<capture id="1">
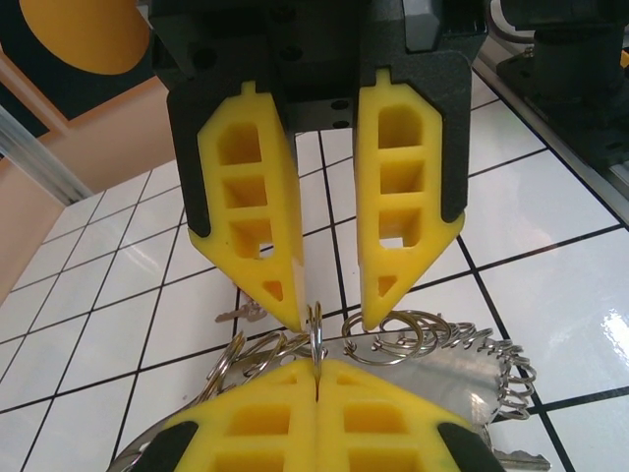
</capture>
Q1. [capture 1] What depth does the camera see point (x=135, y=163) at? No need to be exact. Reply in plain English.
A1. I'd estimate 739mm.

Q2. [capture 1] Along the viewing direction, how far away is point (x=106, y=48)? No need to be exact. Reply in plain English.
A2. Roughly 605mm.

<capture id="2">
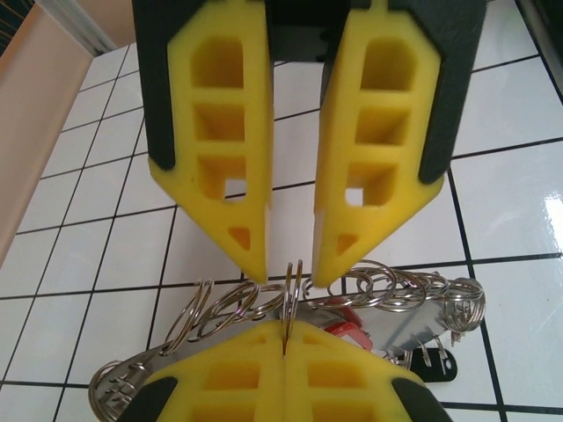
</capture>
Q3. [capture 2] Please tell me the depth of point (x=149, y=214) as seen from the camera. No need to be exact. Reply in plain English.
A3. About 433mm from the camera.

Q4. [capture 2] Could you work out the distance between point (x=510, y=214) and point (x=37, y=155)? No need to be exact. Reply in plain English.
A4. Straight line: 697mm.

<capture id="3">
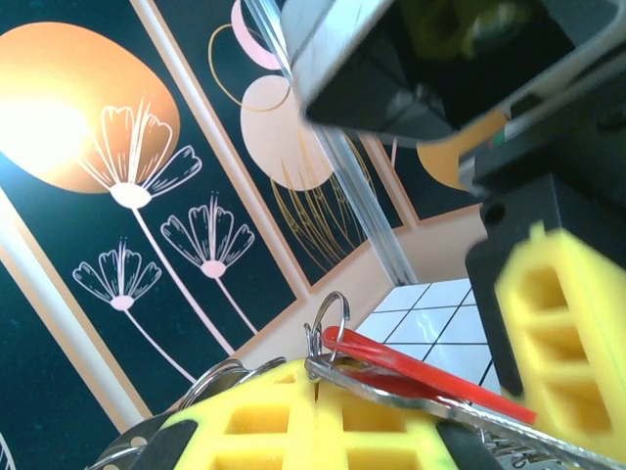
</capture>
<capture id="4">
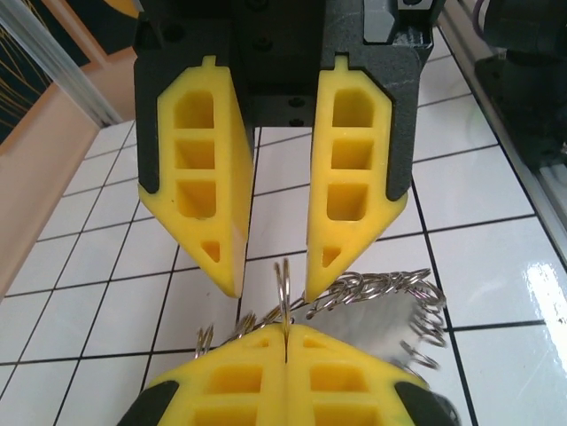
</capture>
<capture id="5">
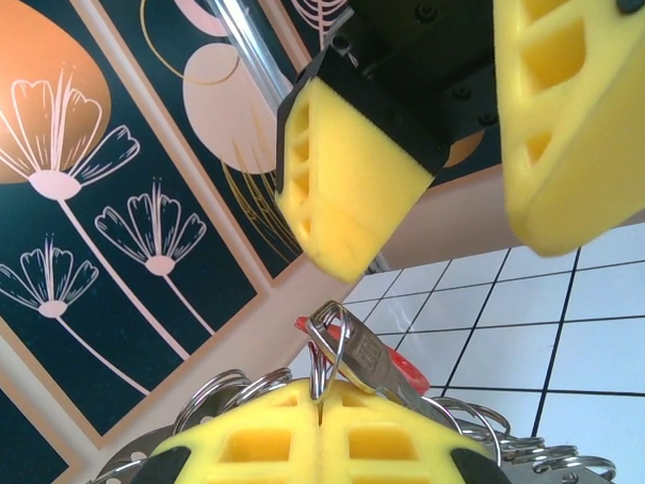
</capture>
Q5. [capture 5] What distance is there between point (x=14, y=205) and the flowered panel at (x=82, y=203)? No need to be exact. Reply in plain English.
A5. 77mm or so.

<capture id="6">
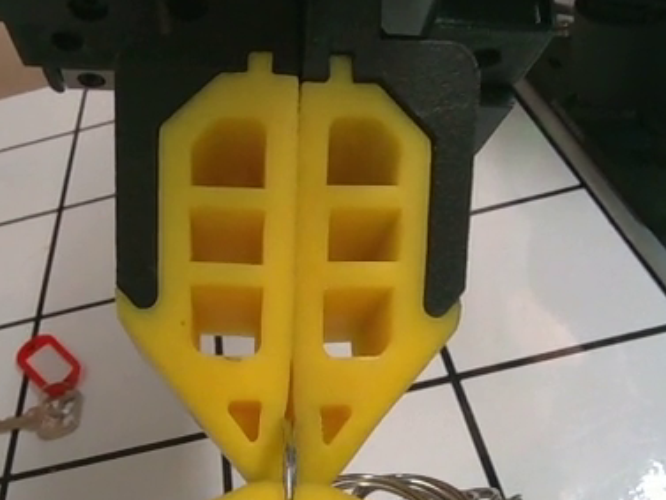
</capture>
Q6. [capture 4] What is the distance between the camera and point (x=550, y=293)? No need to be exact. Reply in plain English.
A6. Estimated at 282mm.

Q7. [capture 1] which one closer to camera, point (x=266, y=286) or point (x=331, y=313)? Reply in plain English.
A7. I'd say point (x=266, y=286).

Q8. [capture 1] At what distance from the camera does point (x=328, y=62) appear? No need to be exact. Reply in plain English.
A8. It's 116mm away.

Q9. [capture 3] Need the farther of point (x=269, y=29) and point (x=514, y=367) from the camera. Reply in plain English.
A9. I'd go with point (x=269, y=29).

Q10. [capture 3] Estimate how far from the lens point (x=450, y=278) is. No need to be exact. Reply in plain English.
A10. The depth is 841mm.

